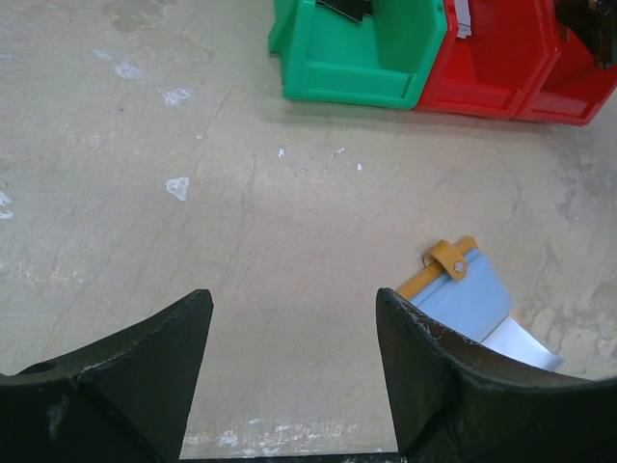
Query: I'm wondering how far the spot at pixel <225, 388> is from the spot at pixel <601, 168>. (in mm)
Result: distance from the spot at pixel <601, 168> to the spot at pixel <225, 388> is roughly 506 mm
Query: Can you tell how far the spot at pixel <222, 203> is from the camera? (in mm)
Result: The spot at pixel <222, 203> sits 277 mm from the camera.
Query: Depth estimate for the spot at pixel <237, 352>, please. (in mm)
Result: The distance from the camera to the spot at pixel <237, 352> is 264 mm.
